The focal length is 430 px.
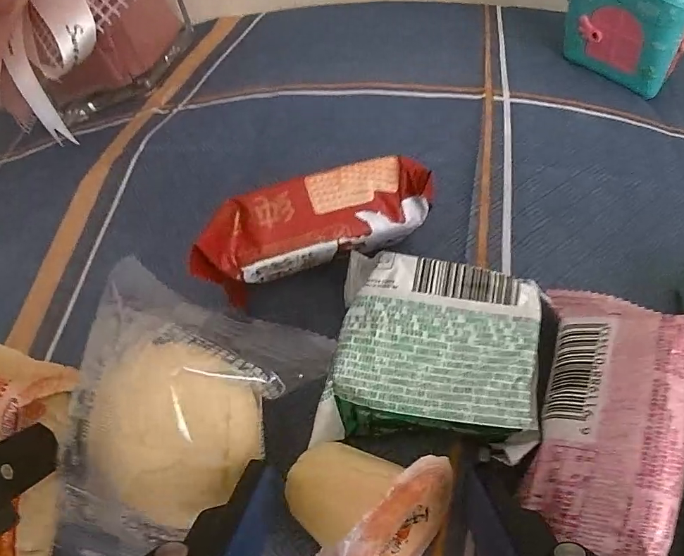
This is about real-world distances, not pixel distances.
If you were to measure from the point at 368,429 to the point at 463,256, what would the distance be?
0.244 feet

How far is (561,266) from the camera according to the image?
0.488 feet

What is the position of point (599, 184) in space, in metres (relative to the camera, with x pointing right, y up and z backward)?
(0.113, 0.047, -0.167)

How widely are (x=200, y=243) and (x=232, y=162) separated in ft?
0.342

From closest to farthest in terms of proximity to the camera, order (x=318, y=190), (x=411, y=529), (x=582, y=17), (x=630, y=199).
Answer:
(x=411, y=529), (x=318, y=190), (x=630, y=199), (x=582, y=17)

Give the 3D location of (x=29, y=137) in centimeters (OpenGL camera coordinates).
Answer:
(-29.4, 14.8, -31.9)

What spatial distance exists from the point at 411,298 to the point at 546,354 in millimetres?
44

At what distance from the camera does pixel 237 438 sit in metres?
0.103

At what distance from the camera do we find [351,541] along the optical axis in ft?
0.269

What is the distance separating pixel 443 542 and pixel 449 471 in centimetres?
2.9

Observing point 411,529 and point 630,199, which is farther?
point 630,199

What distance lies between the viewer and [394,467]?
0.098 metres

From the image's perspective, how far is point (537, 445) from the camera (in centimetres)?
10.2

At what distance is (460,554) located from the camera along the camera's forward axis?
0.105 m

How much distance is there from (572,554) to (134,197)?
23.8cm

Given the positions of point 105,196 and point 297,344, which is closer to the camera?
point 297,344

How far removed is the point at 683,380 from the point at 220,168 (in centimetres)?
20.9

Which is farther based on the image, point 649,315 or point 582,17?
point 582,17

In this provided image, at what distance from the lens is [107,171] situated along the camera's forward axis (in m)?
0.235

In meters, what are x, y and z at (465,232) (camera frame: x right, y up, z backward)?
(0.047, 0.019, -0.164)

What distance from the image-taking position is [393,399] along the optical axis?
0.111 m

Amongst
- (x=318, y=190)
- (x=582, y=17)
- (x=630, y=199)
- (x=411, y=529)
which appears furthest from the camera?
(x=582, y=17)

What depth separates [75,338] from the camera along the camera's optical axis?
0.568 feet
